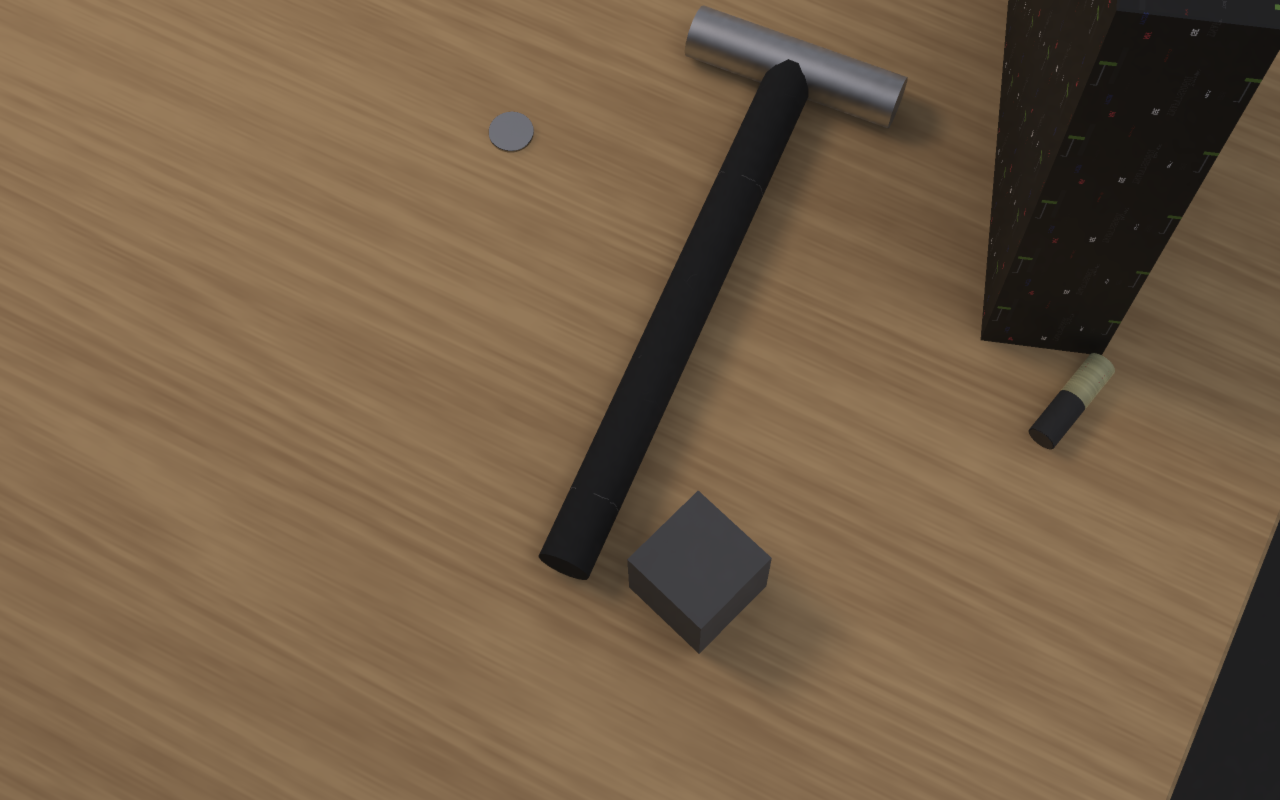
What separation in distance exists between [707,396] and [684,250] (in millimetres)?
71

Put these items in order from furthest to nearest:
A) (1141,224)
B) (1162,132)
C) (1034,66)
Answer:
(1034,66) → (1141,224) → (1162,132)

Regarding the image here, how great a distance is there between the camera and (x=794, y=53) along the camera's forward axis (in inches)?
34.09

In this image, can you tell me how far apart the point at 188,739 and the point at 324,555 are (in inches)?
3.95

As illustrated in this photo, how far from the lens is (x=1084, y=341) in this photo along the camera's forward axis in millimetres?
819

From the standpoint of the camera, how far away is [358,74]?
0.90m

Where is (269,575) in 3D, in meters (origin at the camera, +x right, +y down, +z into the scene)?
(-0.169, 0.080, 0.796)

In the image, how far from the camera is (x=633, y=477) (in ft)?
2.61

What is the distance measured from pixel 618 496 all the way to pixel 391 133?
234 mm

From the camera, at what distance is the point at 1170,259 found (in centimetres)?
85.0

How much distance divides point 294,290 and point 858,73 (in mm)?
298

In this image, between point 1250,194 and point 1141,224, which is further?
point 1250,194

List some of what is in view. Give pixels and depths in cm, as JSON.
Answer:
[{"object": "battery", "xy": [1071, 401], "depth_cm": 80.7}, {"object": "hammer", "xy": [708, 254], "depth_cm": 82.6}]

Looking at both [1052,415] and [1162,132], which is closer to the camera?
[1162,132]

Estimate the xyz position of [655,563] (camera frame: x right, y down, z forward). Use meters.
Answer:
(0.007, 0.070, 0.750)

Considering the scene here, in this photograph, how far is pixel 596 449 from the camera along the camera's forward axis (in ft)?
2.60

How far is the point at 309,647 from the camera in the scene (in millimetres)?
783

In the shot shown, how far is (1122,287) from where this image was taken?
2.504 feet
